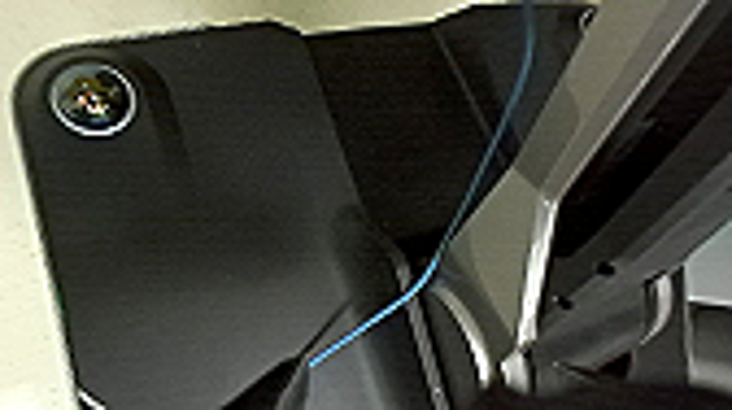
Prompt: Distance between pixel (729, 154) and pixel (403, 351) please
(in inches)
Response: approximately 8.9 in

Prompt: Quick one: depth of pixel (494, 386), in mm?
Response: approximately 253 mm

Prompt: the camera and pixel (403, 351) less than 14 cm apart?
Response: nope

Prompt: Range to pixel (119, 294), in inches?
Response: approximately 10.8 in

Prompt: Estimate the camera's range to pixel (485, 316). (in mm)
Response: approximately 257 mm

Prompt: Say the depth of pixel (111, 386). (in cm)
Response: approximately 26.2 cm

